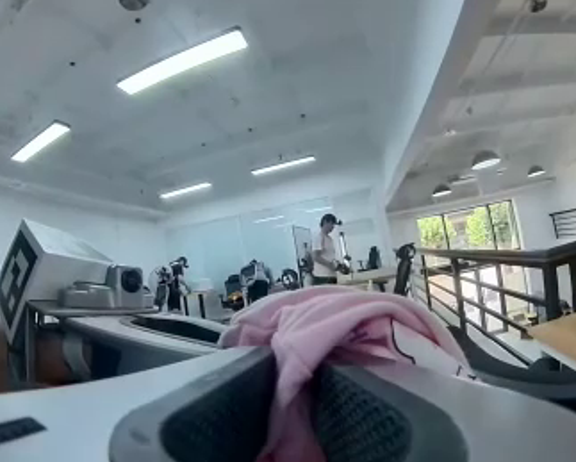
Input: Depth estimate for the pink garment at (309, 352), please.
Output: 0.10 meters
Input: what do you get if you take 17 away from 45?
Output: 28
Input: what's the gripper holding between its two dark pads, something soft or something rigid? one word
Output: soft
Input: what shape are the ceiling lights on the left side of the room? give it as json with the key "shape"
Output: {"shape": "rectangular"}
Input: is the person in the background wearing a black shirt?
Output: no, the shirt is white
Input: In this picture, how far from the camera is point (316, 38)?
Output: 2.93 meters
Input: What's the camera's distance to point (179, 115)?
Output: 4.15 meters
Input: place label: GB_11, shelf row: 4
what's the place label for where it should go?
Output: GB_11
